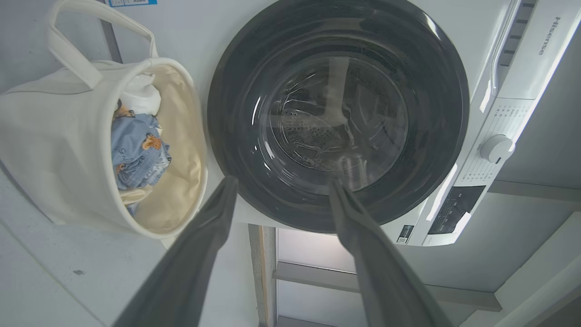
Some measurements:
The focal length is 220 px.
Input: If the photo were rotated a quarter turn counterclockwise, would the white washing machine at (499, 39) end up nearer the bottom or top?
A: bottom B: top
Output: B
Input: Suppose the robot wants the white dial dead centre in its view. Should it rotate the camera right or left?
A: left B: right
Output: B
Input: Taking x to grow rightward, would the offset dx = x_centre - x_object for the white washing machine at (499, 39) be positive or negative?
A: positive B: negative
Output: B
